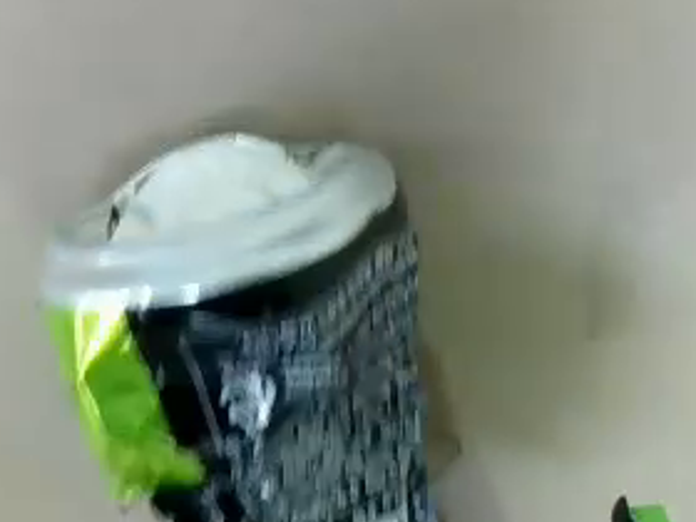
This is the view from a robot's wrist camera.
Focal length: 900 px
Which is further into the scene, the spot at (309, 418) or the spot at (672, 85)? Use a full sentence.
Between the spot at (309, 418) and the spot at (672, 85), the object deeper in the scene is the spot at (672, 85).

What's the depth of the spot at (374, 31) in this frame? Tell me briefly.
The depth of the spot at (374, 31) is 15.0 cm.

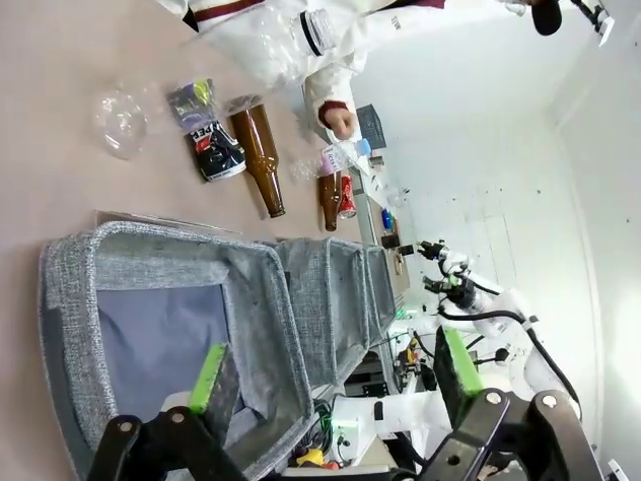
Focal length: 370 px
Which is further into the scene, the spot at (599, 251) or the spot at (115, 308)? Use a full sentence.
Between the spot at (599, 251) and the spot at (115, 308), the object deeper in the scene is the spot at (599, 251).

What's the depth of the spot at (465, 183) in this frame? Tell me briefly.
The depth of the spot at (465, 183) is 318.2 cm.

